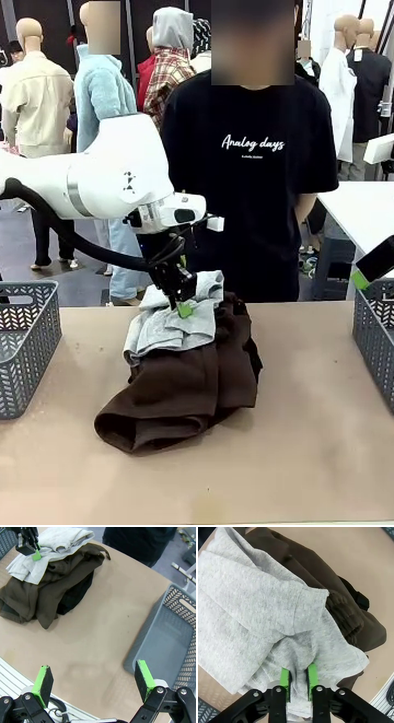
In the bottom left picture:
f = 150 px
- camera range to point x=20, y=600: 0.397 m.
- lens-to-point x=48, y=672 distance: 0.122 m.
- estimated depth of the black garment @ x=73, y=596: 0.426 m.
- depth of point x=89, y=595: 0.508 m.
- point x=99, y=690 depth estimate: 0.426 m.
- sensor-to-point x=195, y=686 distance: 0.337 m.
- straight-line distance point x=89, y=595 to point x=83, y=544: 0.175 m.
